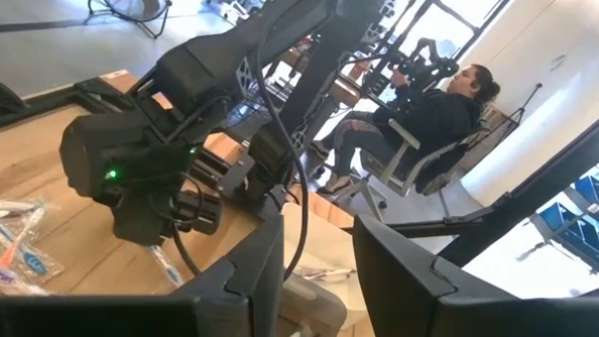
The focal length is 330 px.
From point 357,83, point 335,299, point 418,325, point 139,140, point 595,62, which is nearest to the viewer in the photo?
point 418,325

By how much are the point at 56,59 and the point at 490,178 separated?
4.611 meters

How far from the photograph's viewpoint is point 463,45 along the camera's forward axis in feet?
13.986

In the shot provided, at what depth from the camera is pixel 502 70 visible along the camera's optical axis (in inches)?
159.96

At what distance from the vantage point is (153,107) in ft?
1.003

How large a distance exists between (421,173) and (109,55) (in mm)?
2366

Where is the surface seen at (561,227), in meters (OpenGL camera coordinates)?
(3.130, -0.706, -3.916)

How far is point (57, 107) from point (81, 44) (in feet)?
7.031

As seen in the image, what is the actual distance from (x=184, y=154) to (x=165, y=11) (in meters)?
3.117

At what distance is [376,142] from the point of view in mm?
2232

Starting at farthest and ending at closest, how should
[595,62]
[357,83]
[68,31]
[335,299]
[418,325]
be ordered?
[595,62]
[68,31]
[357,83]
[335,299]
[418,325]

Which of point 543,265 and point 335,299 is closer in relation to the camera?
point 335,299

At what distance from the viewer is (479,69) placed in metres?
1.921

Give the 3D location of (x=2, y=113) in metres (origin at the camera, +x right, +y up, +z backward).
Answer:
(-0.435, 0.080, -0.465)

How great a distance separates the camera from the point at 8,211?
381 mm

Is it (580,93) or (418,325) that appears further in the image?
(580,93)

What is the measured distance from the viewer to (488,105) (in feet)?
6.559

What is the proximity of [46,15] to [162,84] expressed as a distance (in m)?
2.757

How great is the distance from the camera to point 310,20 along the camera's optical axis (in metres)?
0.357

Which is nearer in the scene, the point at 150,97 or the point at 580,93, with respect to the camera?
the point at 150,97

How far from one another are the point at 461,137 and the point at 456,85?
323 mm

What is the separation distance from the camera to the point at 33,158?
454 mm

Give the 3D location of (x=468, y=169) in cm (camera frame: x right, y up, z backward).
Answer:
(235.3, -0.6, -456.7)
